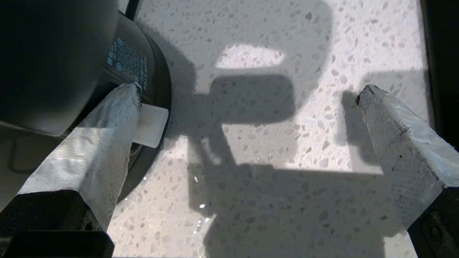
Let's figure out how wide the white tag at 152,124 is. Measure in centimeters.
1.1 centimeters
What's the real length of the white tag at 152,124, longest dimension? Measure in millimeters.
17 millimeters
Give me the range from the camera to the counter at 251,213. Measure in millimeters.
143 millimeters
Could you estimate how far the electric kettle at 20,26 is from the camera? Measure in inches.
2.5 inches
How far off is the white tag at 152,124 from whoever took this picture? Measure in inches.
4.7 inches
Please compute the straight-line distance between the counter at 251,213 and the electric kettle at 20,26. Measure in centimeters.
12.1 centimeters
